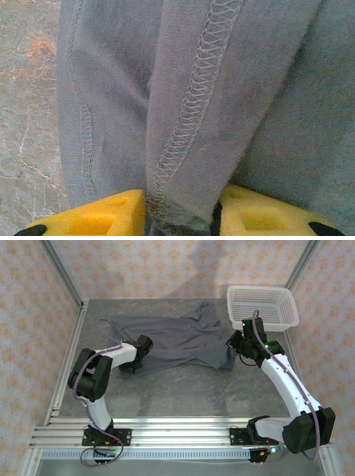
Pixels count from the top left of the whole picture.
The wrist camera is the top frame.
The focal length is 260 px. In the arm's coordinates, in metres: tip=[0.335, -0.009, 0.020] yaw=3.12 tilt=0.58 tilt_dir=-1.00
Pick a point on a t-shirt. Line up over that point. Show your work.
T-shirt: pixel (261, 73)
Where the gripper would land: (175, 195)
Gap right in the image ≈ 0.031 m
Gap up in the image ≈ 0.041 m
Image right, in the arm's axes = (cos(yaw), sin(yaw)) = (cos(3.12), sin(3.12)) = (-1.000, 0.022)
Image up, in the arm's axes = (-sin(yaw), cos(yaw)) = (-0.022, -1.000)
Move = gap right · image right + gap up · image up = 0.031 · (-1.000, 0.022) + 0.041 · (-0.022, -1.000) = (-0.032, -0.040) m
Target = tip + move = (0.335, -0.009) + (-0.032, -0.040) = (0.303, -0.049) m
Length of the move = √((-0.032)² + (-0.040)²) = 0.051 m
Lined up before the move (within 0.02 m)? 0.051 ≥ 0.02, so no
